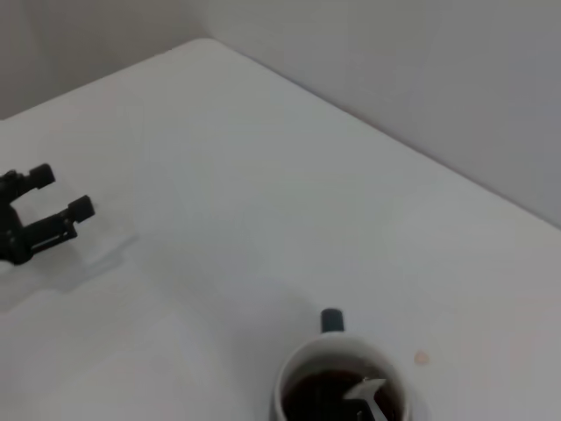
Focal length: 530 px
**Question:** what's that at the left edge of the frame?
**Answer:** It's a black object with two stubby prongs and a gap between them, possibly a gripper.

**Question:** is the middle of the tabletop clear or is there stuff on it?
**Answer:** The middle of the tabletop is clear.

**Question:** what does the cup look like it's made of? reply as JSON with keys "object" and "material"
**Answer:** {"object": "cup", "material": "probably ceramic"}

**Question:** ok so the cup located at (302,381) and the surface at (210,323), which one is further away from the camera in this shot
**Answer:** the surface at (210,323)

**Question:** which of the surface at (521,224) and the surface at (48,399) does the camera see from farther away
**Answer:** the surface at (521,224)

